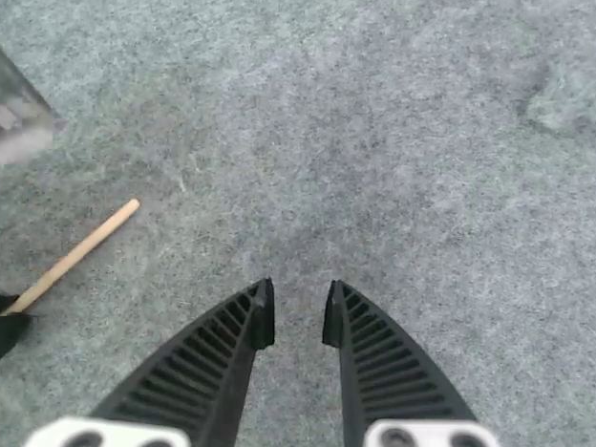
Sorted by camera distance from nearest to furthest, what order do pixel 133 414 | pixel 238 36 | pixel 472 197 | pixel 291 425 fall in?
1. pixel 133 414
2. pixel 291 425
3. pixel 472 197
4. pixel 238 36

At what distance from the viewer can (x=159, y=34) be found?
0.24 meters

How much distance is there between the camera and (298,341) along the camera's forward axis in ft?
0.60

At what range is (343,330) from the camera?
111mm

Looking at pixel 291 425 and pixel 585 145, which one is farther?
pixel 585 145

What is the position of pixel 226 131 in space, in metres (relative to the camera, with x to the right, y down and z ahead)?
(-0.036, -0.047, 0.219)

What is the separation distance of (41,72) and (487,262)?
0.25 m

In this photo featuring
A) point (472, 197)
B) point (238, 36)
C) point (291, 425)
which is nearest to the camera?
point (291, 425)

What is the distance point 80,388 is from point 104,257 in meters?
0.06

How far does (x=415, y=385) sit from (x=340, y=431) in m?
0.10

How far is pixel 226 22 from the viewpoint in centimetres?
24.4

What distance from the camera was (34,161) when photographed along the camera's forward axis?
0.22m

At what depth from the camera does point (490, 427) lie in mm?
171

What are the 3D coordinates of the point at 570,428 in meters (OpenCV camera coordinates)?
(0.107, 0.080, 0.170)

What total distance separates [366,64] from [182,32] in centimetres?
10.4

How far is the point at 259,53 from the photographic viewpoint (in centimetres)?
23.5

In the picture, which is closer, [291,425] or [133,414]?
[133,414]

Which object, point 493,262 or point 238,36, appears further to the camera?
point 238,36

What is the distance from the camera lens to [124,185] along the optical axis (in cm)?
21.1

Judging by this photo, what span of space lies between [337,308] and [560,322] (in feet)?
0.39

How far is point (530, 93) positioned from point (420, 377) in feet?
0.62

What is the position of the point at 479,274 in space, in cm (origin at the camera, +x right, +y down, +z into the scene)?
(8.0, 2.2, 19.2)

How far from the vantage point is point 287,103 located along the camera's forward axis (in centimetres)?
22.3
